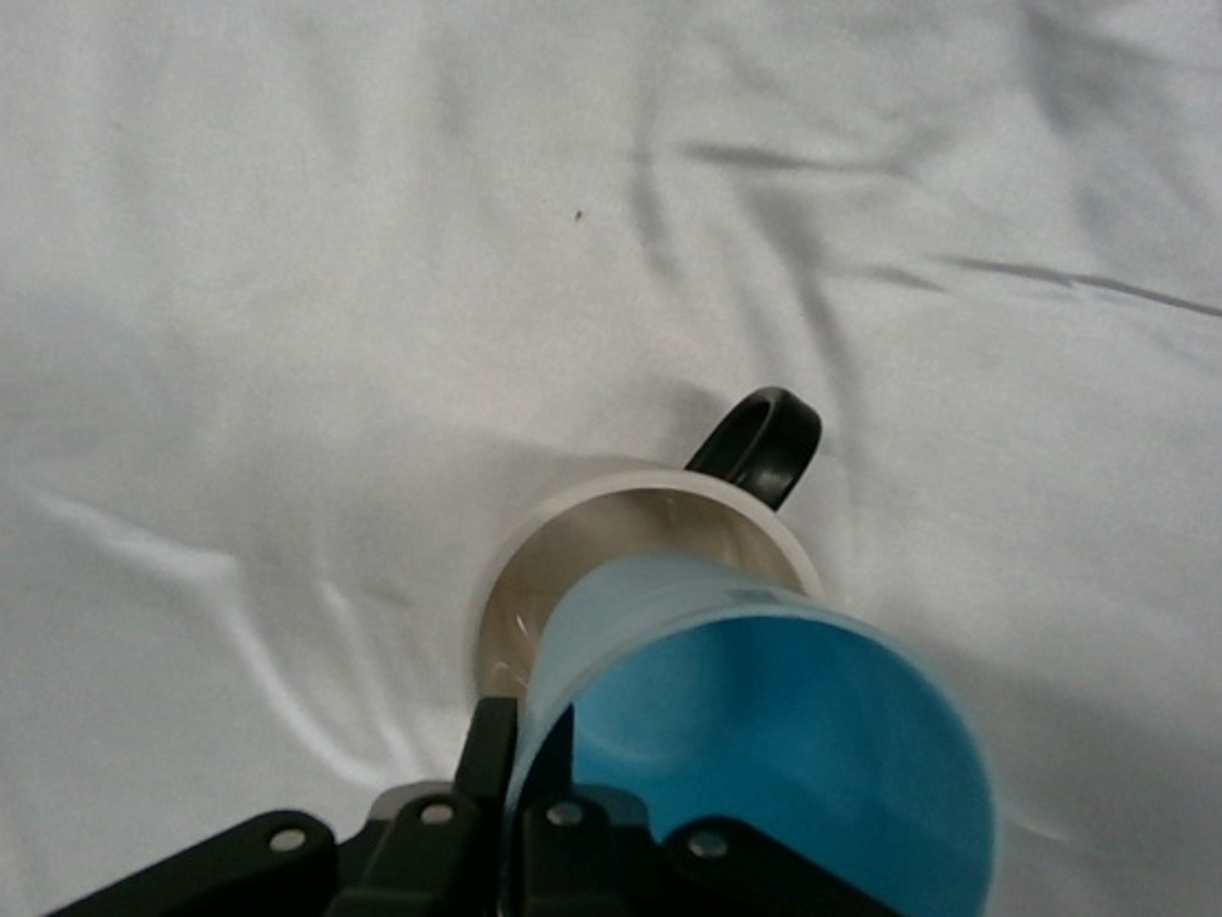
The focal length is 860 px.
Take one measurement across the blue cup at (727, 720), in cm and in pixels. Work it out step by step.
Physical size ≈ 8.7 cm
Edge pixels: (536, 662), (991, 800)
Size in the image = √((991 - 536)² + (800 - 662)²) = 475 px
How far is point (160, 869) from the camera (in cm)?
10.4
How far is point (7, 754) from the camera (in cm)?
29.8
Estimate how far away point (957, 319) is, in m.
0.297
